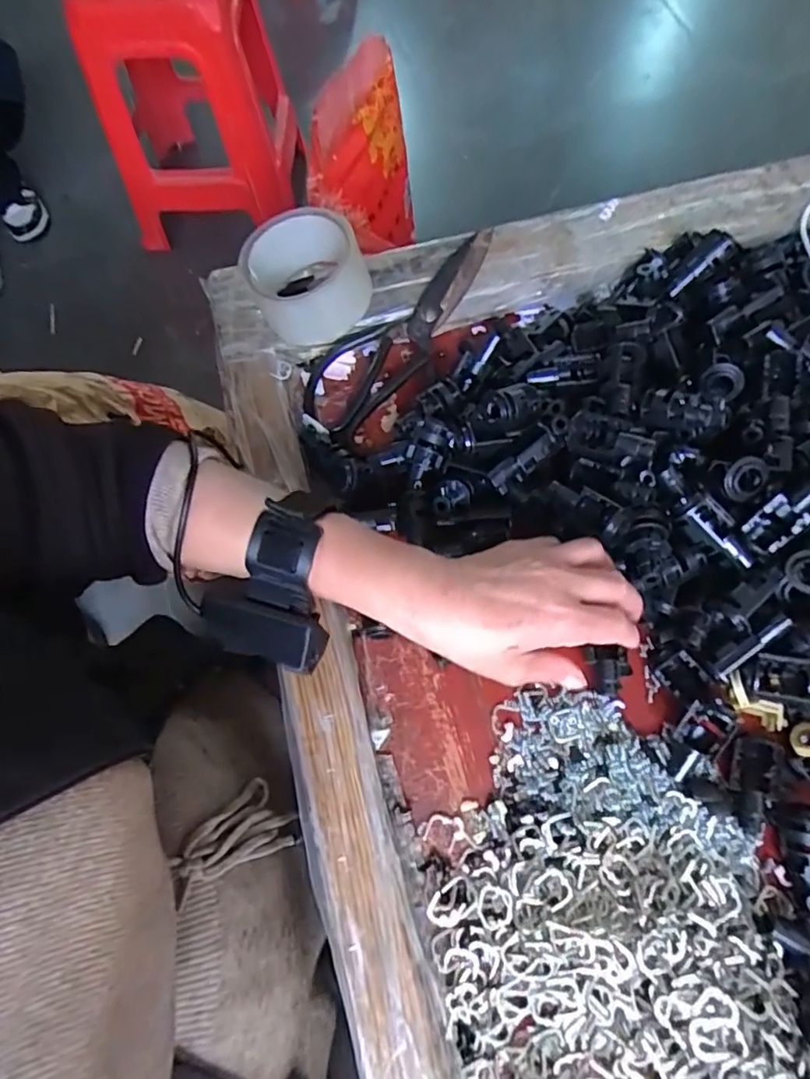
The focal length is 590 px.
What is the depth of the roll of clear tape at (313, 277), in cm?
43.8
